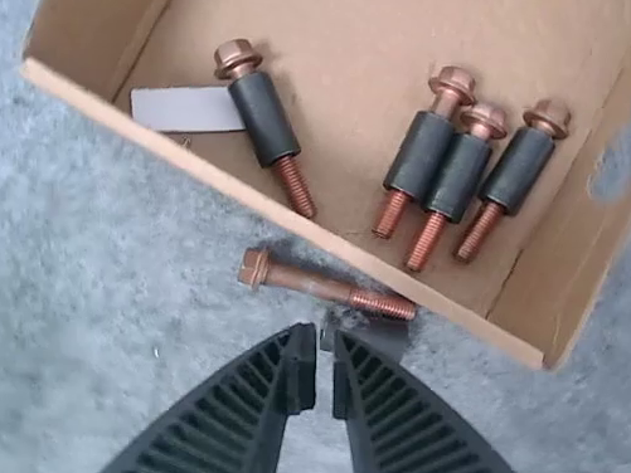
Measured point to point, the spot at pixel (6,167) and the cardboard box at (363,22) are 158 mm apart.
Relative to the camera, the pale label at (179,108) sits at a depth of 240 mm.
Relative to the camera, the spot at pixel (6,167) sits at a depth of 241 mm.
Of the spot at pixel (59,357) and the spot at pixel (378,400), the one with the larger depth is the spot at pixel (59,357).
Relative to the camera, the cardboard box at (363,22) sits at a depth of 244 mm.
